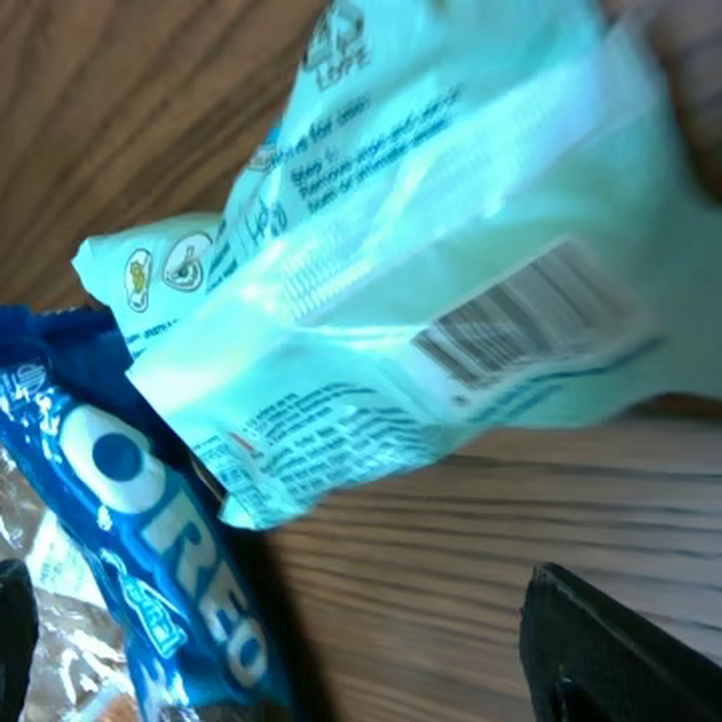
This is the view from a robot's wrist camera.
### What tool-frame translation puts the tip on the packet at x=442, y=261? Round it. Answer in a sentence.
Relative to the jaws and in their own frame, the packet at x=442, y=261 is 2 centimetres right, 5 centimetres up and 1 centimetre forward.

